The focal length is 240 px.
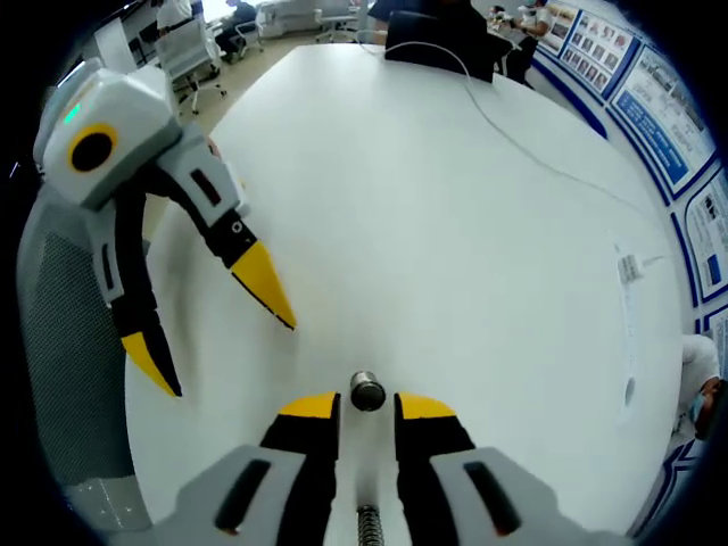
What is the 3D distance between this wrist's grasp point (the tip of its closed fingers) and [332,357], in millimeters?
40

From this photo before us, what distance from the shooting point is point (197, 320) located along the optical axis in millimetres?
151

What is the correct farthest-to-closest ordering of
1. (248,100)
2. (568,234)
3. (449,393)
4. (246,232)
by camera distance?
(248,100)
(568,234)
(449,393)
(246,232)

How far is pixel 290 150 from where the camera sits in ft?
0.687

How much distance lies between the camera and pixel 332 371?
149 mm

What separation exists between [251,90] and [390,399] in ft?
1.482

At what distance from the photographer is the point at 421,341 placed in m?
0.159

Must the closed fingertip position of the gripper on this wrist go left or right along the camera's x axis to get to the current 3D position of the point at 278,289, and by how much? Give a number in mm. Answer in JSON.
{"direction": "left", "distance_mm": 51}

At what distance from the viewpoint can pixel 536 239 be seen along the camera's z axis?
194 mm

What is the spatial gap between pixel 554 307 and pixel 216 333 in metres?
0.287

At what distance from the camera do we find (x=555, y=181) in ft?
0.757

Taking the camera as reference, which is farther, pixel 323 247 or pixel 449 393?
pixel 323 247

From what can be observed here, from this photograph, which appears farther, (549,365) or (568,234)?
(568,234)

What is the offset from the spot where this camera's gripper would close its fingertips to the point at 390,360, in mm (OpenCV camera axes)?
(11, -9, 28)

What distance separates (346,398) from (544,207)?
277mm

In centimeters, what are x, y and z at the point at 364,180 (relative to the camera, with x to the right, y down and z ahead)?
(-0.3, -8.9, 20.0)

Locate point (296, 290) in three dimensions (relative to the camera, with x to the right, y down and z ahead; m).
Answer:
(-0.051, 0.007, 0.165)

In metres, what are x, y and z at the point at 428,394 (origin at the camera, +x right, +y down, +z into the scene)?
(0.041, 0.078, 0.148)

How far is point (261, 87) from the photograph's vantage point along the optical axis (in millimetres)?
265

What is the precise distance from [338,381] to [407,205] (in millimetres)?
148

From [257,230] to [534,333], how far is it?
0.246 metres

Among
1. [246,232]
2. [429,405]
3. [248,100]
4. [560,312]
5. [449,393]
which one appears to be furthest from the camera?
[248,100]

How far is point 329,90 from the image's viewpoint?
0.256m

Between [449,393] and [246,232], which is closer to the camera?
[246,232]

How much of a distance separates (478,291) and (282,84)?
39.5cm

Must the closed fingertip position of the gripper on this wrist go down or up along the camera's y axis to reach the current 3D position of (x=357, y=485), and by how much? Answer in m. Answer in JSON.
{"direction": "down", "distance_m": 0.082}

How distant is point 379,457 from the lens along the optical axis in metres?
0.131
